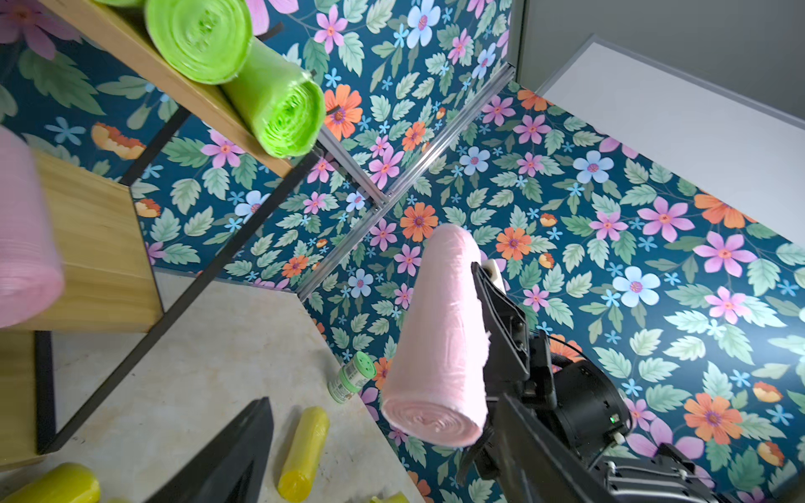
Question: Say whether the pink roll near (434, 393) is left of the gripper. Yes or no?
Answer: No

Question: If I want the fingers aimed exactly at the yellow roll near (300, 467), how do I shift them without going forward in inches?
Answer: left: 5.2 / down: 14.6

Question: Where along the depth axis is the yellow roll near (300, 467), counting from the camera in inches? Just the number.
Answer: 16.6

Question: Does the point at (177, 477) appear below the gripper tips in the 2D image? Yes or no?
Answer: Yes

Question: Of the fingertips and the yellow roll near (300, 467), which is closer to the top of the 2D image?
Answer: The fingertips

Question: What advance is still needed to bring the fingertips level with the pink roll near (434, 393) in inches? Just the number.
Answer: 0.8

